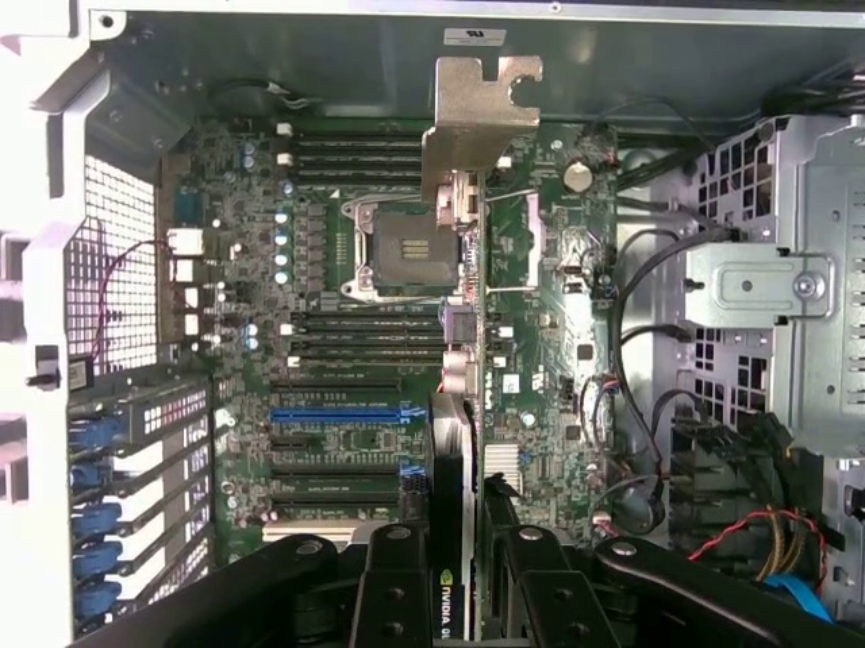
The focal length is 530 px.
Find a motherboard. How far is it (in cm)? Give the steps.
Pixel: (356, 307)
Opposite edges: (184, 343), (606, 324)
Apparent span = sqrt((606 - 184)^2 + (343 - 324)^2) = 422 px
Physical span ≈ 29.2 cm
Depth = focal length * physical span / apparent span = 530 * 29.2 / 422 = 36.7 cm
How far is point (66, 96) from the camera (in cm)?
22.9
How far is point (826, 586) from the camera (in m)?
0.302
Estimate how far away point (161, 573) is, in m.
0.298
